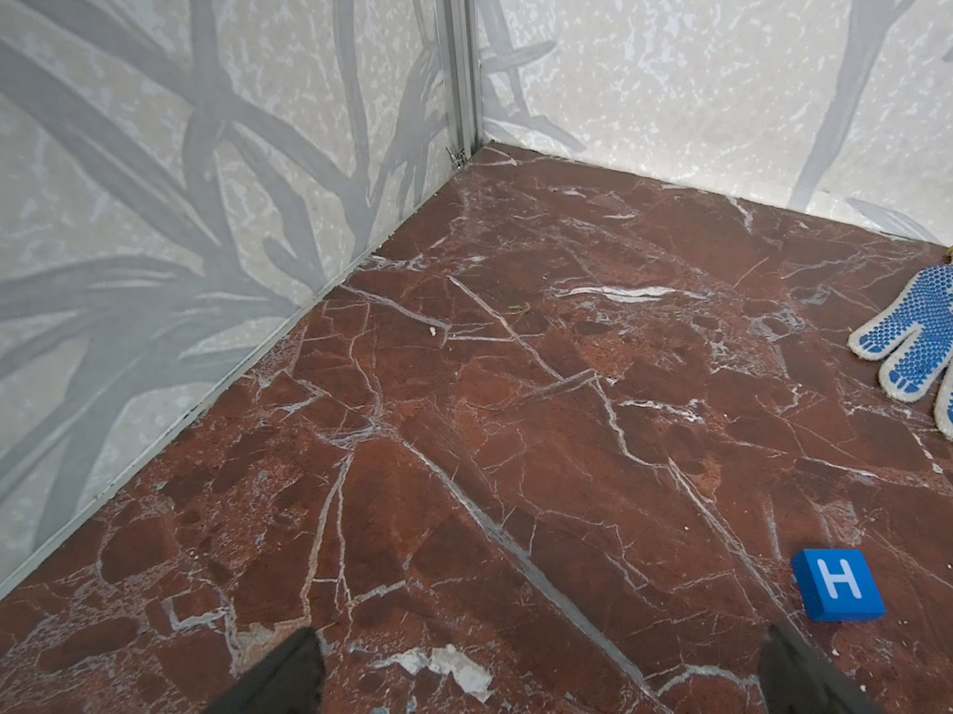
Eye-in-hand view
I'm about to grab the blue cube. How wide is it?
A) 2.3 centimetres
B) 5.3 centimetres
C) 1.5 centimetres
D) 3.5 centimetres

D)

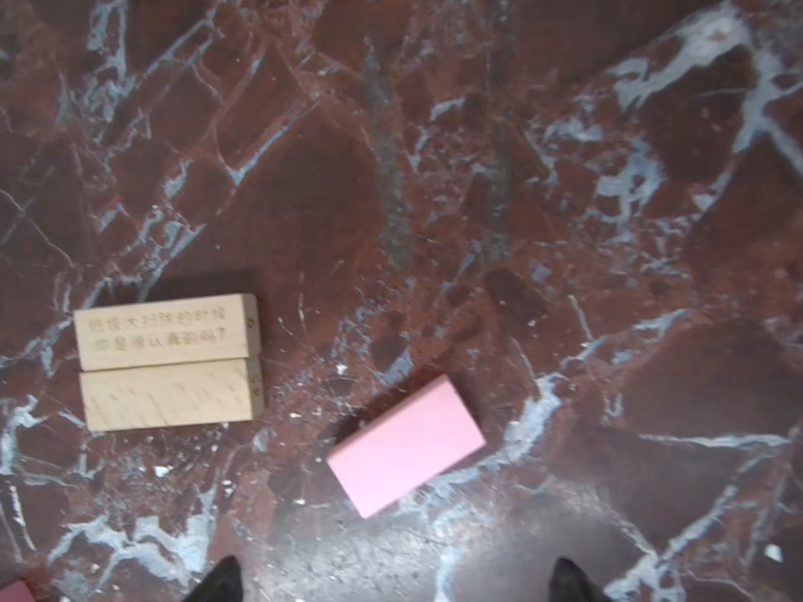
I'm about to grab the pink block at (423, 436). How wide is it?
A) 3.1 centimetres
B) 2.0 centimetres

A)

